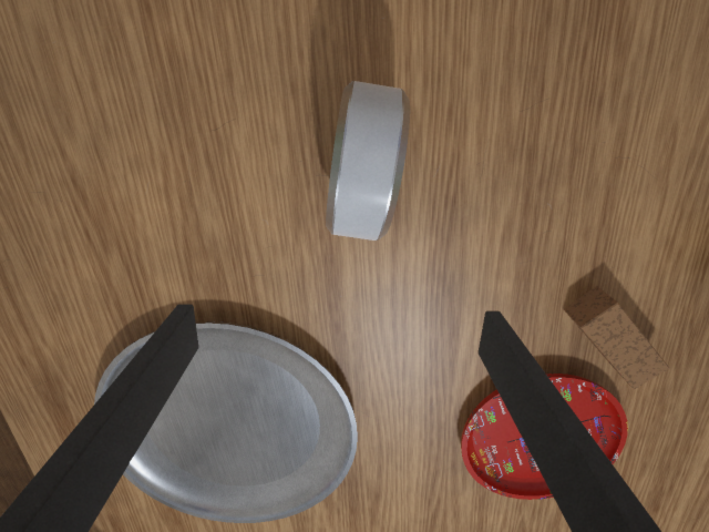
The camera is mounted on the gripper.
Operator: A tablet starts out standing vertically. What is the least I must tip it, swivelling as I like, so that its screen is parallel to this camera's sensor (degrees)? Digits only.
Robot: 67
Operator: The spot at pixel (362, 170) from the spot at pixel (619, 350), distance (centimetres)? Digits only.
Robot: 24.5
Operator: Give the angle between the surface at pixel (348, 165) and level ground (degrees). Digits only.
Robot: 5
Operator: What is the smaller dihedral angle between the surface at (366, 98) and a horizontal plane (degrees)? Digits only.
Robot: 57
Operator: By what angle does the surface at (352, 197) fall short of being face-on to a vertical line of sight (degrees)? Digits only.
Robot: 15
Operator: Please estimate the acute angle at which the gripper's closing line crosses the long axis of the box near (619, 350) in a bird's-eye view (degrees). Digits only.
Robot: 44
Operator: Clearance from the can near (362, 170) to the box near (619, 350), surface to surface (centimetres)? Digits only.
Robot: 16.5
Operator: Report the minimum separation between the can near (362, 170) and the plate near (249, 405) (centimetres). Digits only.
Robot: 10.8
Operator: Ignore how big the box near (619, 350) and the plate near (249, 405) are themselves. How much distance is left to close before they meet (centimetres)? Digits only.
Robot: 18.6
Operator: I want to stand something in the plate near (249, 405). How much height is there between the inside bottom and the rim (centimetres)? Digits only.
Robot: 1.4
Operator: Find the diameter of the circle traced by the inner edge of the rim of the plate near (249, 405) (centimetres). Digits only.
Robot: 21.9
